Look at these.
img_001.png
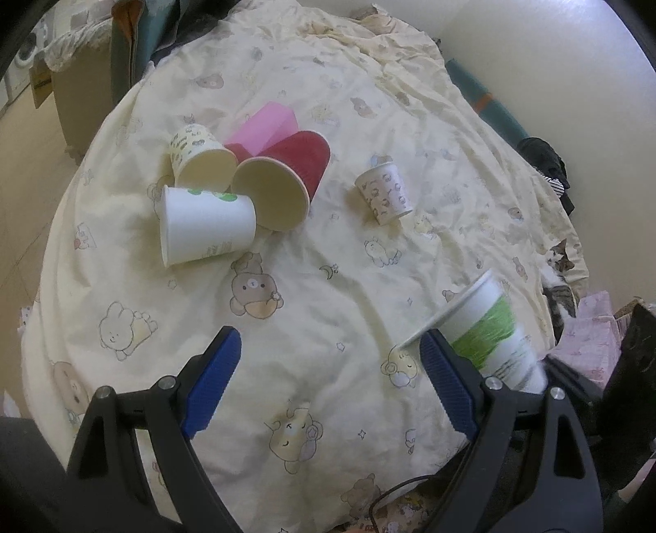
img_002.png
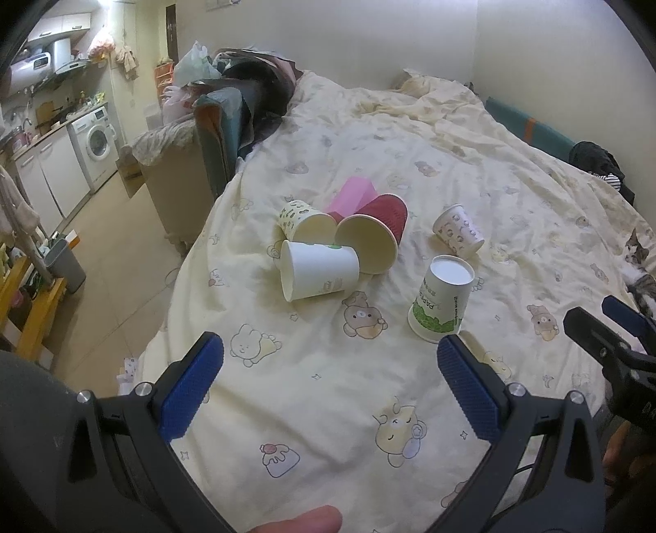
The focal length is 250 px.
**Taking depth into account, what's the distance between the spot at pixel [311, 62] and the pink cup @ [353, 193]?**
144.9 cm

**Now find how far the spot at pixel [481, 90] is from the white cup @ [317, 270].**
186.0 cm

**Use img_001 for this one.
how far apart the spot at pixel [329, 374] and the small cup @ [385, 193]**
23.0 cm

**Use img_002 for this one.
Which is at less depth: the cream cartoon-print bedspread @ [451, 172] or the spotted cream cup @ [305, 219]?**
the spotted cream cup

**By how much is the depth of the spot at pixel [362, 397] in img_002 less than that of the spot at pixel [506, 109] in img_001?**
66.5 cm

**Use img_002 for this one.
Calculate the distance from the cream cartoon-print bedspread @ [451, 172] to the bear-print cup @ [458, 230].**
29.9 cm

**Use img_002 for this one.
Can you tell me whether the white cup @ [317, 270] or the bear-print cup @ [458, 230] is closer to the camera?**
the white cup

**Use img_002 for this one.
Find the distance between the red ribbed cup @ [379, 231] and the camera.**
29.5 cm

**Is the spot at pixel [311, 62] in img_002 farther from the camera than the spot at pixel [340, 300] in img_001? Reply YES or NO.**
YES

